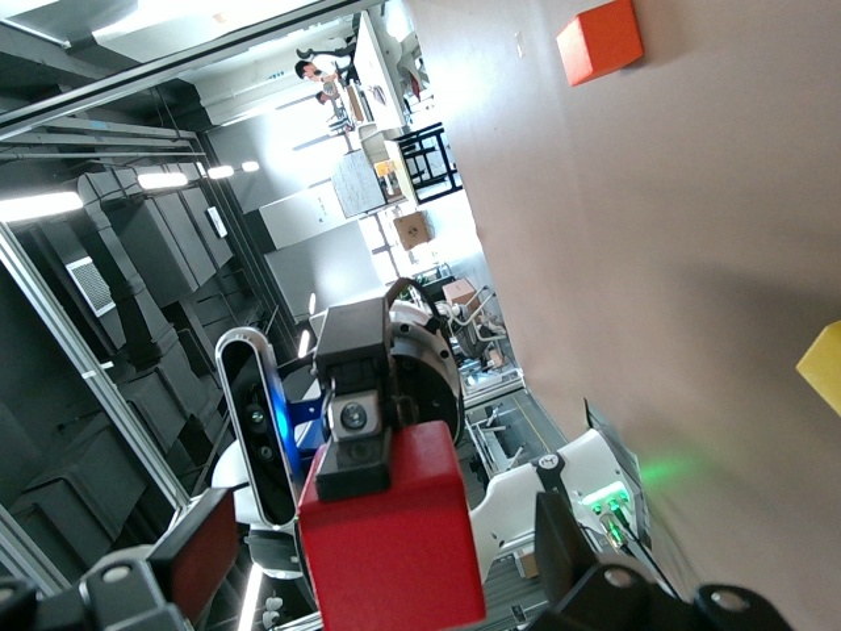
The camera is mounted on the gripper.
Q: sideways and vertical correction to aim the gripper at the red block located at x=392, y=552?
A: right: 1 millimeter / down: 17 millimeters
